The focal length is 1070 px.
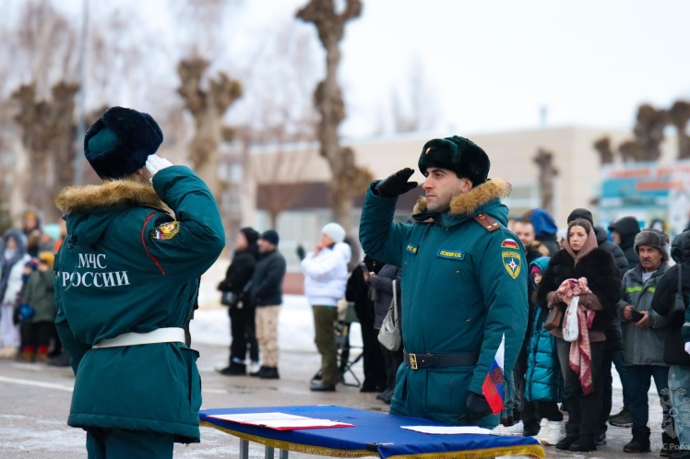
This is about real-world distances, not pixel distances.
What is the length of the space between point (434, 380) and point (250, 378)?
9.38 meters

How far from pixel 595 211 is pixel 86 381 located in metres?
39.5

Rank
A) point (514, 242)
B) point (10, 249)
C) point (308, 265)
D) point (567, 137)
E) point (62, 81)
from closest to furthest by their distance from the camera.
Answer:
point (514, 242) < point (308, 265) < point (10, 249) < point (62, 81) < point (567, 137)

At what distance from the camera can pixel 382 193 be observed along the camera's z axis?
5378 mm

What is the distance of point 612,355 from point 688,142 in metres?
32.1

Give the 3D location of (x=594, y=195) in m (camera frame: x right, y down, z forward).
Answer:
(9.42, -1.27, 40.28)

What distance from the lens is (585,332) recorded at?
918cm

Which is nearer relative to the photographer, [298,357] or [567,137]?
[298,357]

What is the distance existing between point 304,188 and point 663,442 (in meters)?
40.5

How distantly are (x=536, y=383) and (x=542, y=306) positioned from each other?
69cm

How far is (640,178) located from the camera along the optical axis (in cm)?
3599

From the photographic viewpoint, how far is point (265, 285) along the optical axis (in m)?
14.2

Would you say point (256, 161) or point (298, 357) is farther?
point (256, 161)

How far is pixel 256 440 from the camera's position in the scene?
5147 mm

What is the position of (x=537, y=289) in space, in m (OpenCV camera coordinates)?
(1.74, 0.55, 9.67)

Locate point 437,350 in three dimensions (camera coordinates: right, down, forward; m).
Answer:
(0.45, 0.59, 5.19)

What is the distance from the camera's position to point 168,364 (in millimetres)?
4304

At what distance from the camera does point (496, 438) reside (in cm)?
472

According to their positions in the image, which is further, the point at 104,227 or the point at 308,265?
the point at 308,265

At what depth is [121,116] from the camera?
14.7ft

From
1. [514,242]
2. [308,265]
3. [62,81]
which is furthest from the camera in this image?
[62,81]

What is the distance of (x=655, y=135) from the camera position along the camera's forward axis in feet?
125

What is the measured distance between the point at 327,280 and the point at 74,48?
35354 mm
